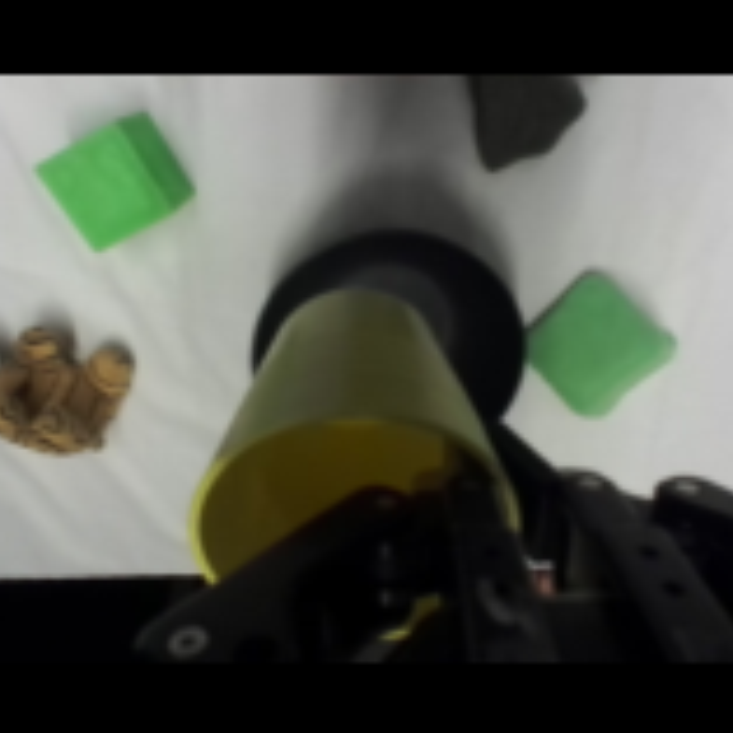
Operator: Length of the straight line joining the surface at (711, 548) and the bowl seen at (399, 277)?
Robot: 306 millimeters
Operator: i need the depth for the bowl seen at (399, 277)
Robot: 391 millimeters
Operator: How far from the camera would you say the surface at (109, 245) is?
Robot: 336 millimeters
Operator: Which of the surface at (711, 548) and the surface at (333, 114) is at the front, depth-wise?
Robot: the surface at (711, 548)
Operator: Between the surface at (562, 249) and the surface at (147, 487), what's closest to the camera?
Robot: the surface at (562, 249)
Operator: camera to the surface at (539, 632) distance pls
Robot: 74 millimeters
